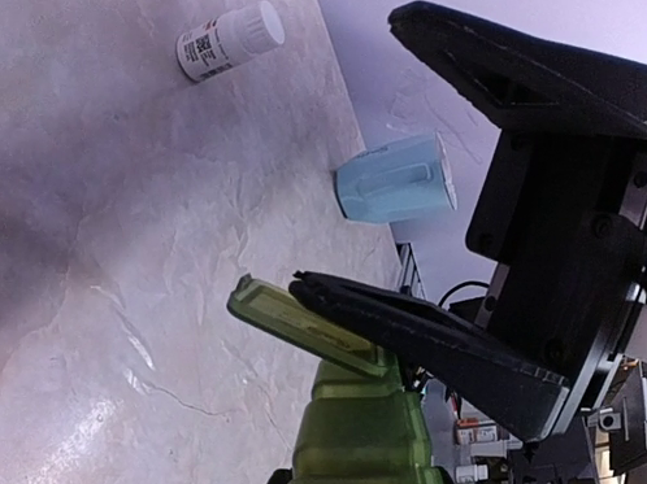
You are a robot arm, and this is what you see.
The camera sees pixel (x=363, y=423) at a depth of 7.8 centimeters.
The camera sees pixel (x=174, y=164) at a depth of 23.3 centimeters.
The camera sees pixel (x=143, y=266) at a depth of 19.8 centimeters.
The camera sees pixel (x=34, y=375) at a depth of 13.3 centimeters.
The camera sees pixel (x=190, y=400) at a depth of 20.6 centimeters.
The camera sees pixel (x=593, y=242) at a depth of 11.8 centimeters.
